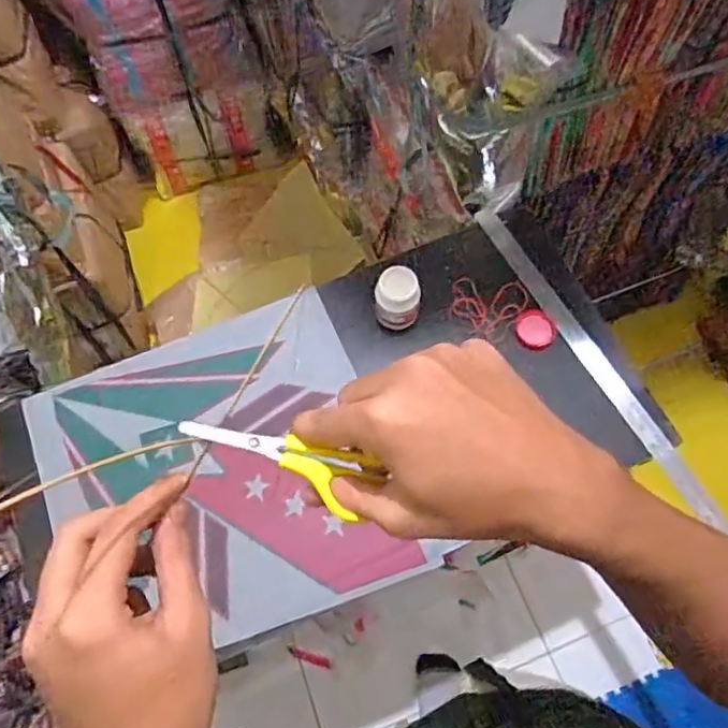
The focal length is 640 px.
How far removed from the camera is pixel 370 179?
50.65 inches

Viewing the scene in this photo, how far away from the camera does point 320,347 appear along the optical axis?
0.88m

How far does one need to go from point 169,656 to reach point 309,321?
24.63 inches

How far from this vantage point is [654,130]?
3.199 ft

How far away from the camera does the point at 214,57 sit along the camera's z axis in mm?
1518

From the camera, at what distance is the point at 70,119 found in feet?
4.88

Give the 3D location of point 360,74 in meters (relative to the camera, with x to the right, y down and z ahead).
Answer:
(-0.007, -0.514, 1.109)

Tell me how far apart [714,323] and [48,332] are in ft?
4.82

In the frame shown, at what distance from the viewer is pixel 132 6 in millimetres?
1344

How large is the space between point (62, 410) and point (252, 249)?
967 millimetres

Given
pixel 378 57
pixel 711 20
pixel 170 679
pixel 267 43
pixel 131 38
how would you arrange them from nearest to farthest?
pixel 170 679 → pixel 711 20 → pixel 378 57 → pixel 131 38 → pixel 267 43

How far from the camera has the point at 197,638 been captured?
30.7 centimetres

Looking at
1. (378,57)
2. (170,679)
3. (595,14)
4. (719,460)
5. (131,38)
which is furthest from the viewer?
(719,460)

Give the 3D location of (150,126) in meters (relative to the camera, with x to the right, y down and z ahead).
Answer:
(-0.548, -0.613, 1.623)

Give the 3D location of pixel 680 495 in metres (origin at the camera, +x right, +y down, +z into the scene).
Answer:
(0.384, 0.159, 0.772)

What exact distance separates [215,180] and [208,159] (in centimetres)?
7.8

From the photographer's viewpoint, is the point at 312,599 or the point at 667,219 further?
the point at 667,219

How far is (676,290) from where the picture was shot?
161.9 centimetres

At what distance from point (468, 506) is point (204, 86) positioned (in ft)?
5.08

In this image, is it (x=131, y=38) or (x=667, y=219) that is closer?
(x=667, y=219)

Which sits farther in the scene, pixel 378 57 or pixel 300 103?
pixel 300 103

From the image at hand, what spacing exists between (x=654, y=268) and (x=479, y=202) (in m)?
0.59

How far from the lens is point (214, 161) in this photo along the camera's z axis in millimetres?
1769
